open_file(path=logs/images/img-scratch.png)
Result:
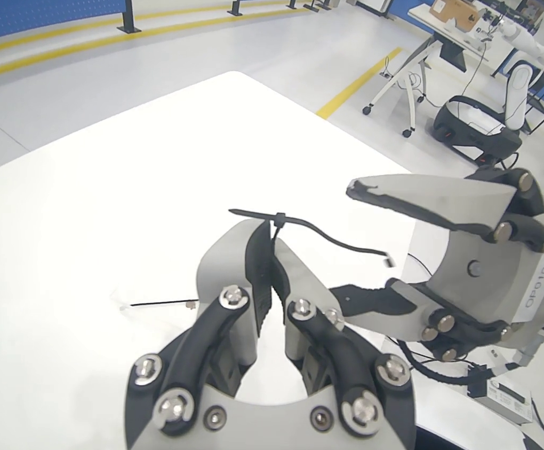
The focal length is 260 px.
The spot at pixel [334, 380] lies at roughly 6.6 cm from the camera.
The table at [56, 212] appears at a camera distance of 33.2 cm.
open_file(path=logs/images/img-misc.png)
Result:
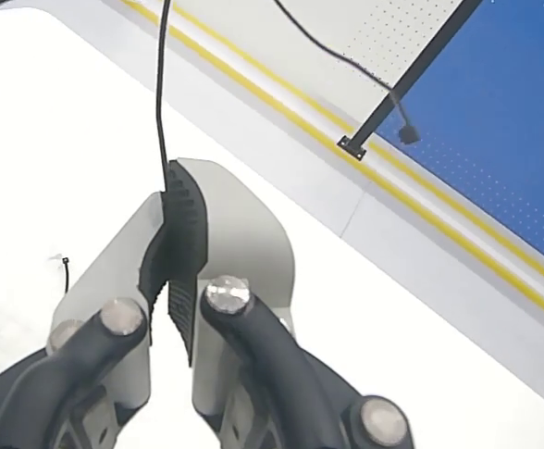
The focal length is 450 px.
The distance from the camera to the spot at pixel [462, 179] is 153.4 cm.
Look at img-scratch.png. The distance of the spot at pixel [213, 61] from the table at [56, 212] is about 227.2 cm.
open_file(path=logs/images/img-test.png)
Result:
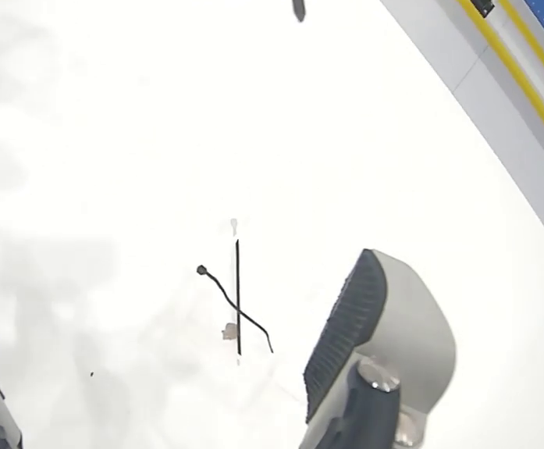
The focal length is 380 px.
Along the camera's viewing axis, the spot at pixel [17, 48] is 22.0 cm out.
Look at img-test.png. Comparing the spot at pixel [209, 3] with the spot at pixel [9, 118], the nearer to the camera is the spot at pixel [9, 118].
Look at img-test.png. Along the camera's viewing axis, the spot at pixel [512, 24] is 175.3 cm out.
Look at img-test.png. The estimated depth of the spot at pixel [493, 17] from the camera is 173.6 cm.
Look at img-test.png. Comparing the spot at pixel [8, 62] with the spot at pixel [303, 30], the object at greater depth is the spot at pixel [303, 30].
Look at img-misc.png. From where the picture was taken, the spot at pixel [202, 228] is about 10.1 cm away.
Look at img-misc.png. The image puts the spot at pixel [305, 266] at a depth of 50.9 cm.
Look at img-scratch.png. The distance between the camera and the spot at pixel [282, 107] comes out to 65.9 cm.
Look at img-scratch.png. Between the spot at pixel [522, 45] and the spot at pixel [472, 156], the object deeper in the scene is the spot at pixel [472, 156].
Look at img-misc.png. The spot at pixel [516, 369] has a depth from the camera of 185.9 cm.
